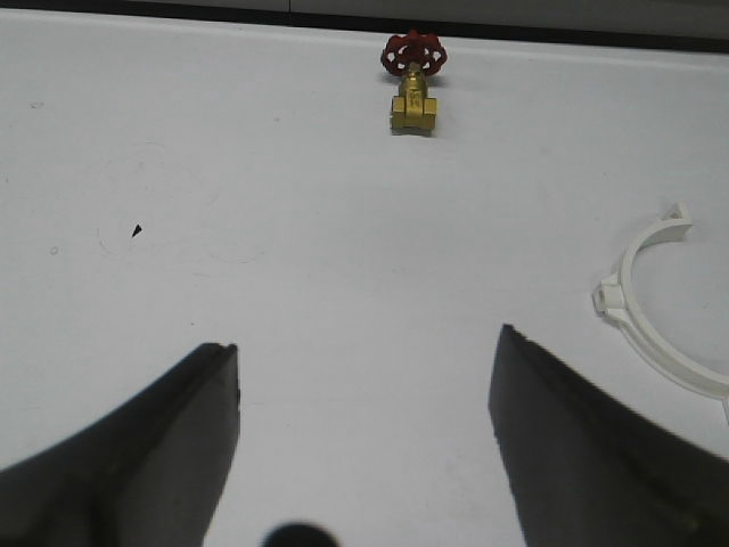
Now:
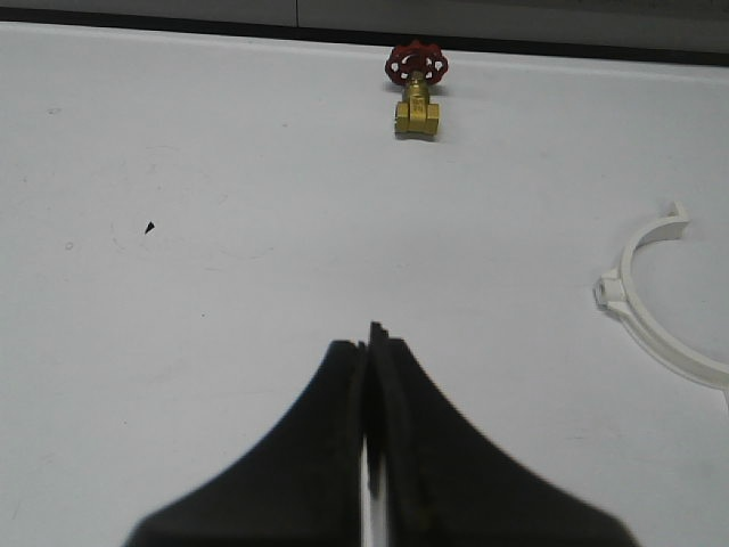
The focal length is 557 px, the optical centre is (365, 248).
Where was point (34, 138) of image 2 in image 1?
[17, 134]
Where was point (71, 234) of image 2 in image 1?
[55, 237]
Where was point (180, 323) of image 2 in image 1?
[169, 332]
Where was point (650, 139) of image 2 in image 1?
[654, 134]
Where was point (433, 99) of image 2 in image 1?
[430, 92]
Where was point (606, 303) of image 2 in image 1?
[605, 310]
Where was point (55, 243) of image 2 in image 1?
[39, 247]
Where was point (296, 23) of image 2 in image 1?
[288, 8]
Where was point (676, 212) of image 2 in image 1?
[679, 214]
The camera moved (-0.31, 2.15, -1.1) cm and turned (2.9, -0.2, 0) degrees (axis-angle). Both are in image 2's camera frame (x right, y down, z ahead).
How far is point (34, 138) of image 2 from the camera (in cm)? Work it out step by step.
In image 1: (17, 134)
Lens distortion: small
Without the rotation = (17, 134) rotated by (-2.9, 0.2, 0) degrees = (23, 163)
Disparity in y = 163 - 138 = 25 px
Pixels from centre = 163 - 248 = -85 px
Depth = (focal length * move down - pixels from centre * move ahead) / disparity = (557 * 2.15 - (-85) * (-1.1)) / 25 = (1197.55 - 93.5) / 25 = 1104.05 / 25 = 44.2 cm
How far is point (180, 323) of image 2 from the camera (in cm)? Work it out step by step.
In image 1: (169, 332)
Lens distortion: small
Without the rotation = (169, 332) rotated by (-2.9, 0.2, 0) degrees = (169, 361)
Disparity in y = 361 - 323 = 38 px
Pixels from centre = 361 - 248 = 113 px
Depth = (focal length * move down - pixels from centre * move ahead) / disparity = (557 * 2.15 - 113 * (-1.1)) / 38 = (1197.55 - (-124.3)) / 38 = 1321.85 / 38 = 34.8 cm
